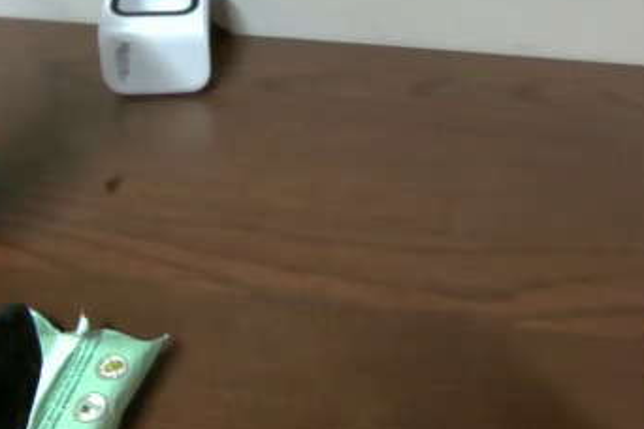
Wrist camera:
[INFO] fingertips → the green packet at pixel (96,365) (inches): 8
[INFO] distance, fingertips to the white barcode scanner at pixel (155,27) (inches): 17
